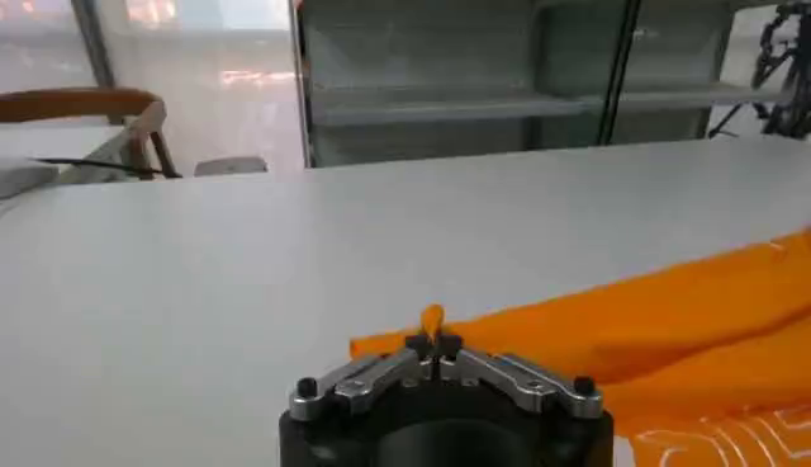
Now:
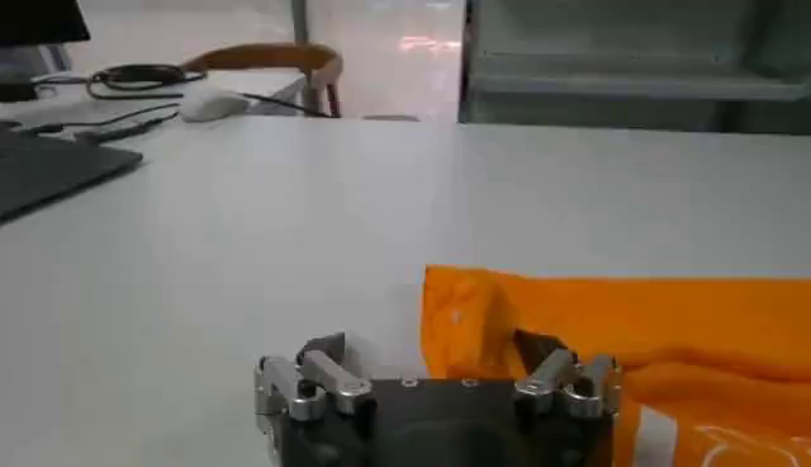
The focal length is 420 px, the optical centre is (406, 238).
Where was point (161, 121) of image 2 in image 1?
out of view
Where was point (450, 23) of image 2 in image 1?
[275, 56]
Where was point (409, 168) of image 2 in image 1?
[285, 225]
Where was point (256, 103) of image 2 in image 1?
[66, 169]
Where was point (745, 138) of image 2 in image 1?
[566, 153]
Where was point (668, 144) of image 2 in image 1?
[513, 165]
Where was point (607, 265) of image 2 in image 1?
[509, 296]
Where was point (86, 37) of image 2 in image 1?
out of view
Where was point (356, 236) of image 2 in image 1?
[250, 322]
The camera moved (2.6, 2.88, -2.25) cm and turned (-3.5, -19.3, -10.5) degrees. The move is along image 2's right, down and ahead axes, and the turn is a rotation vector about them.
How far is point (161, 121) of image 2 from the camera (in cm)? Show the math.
Match in image 1: out of view, so can't triangulate
Estimated depth ≈ 60.2 cm
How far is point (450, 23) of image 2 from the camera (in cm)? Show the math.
Match in image 1: (275, 56)
Lens distortion: small
Corrected for the turn = (275, 56) rotated by (3.5, 19.3, 10.5) degrees = (455, 23)
Parallax in x = 455 - 450 = 5 px, too small to triangulate
Estimated depth ≈ 164.6 cm
